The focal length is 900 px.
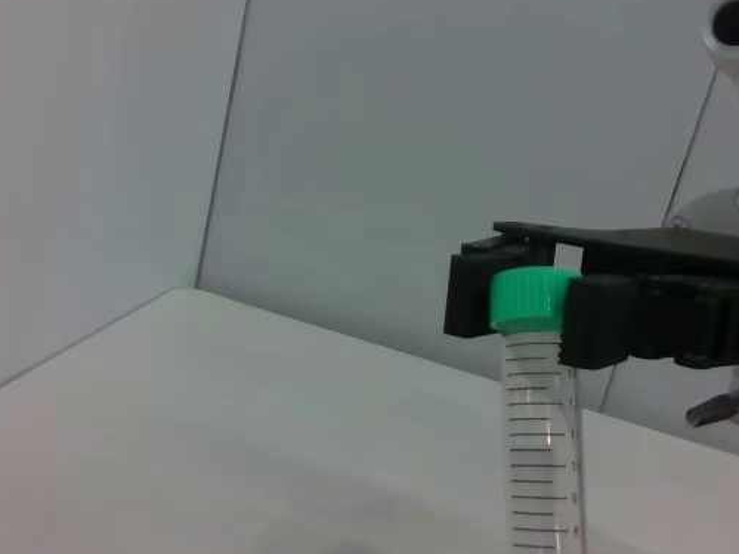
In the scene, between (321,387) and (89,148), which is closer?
(89,148)

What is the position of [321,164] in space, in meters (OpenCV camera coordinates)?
(-0.043, -0.100, 0.797)

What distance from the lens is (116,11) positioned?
0.555 m

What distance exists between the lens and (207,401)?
24.82 inches

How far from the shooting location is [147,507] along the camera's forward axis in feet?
1.624

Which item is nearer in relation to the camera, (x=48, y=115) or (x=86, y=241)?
(x=48, y=115)

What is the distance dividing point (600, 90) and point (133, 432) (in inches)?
17.75

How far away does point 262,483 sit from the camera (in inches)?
21.51

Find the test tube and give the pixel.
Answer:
(543, 470)

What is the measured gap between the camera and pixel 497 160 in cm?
76.6

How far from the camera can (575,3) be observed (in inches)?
28.54

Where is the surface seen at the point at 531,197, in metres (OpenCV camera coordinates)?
(0.136, -0.068, 0.768)

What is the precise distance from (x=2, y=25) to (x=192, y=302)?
1.244 feet

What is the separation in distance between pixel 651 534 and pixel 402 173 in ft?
1.148

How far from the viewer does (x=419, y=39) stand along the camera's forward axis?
754 mm

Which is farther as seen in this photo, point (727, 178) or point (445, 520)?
point (727, 178)

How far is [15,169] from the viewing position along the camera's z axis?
1.657 ft

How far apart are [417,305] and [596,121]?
0.218 meters
